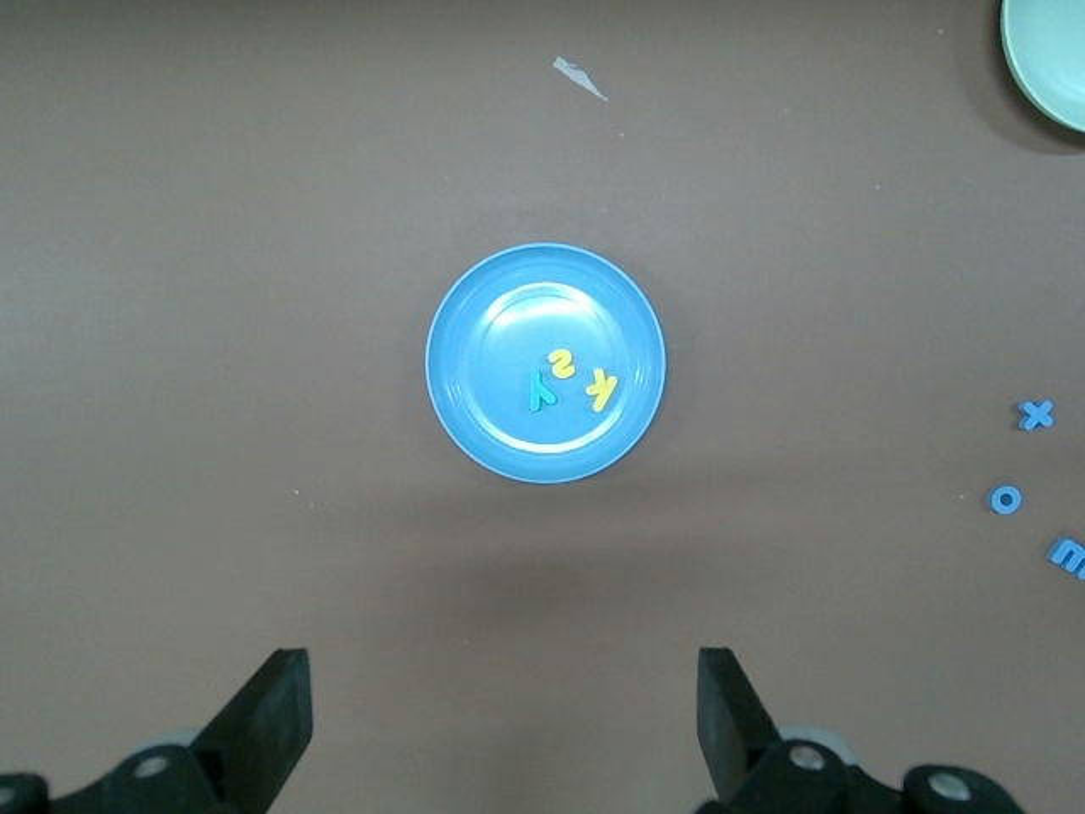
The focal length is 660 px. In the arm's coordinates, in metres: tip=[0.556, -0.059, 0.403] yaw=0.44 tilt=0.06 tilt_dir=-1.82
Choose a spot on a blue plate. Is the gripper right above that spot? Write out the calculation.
Blue plate: pixel (500, 433)
Going straight down, the gripper lands at: (554, 423)
Error right in the picture ≈ -0.046 m
Error up in the picture ≈ -0.007 m
Picture right, in the arm's axes = (cos(yaw), sin(yaw)) = (cos(0.44), sin(0.44)) = (0.905, 0.426)
Picture up, in the arm's axes = (-sin(yaw), cos(yaw)) = (-0.426, 0.905)
Move = error right × picture right + error up × picture up = -0.046 × (0.905, 0.426) + (-0.007) × (-0.426, 0.905) = (-0.039, -0.026) m
Target = tip + move = (0.556, -0.059) + (-0.039, -0.026) = (0.517, -0.085) m
Length of the move = √((-0.039)² + (-0.026)²) = 0.047 m
Lined up (within 0.02 m)? 0.047 ≥ 0.02, so no
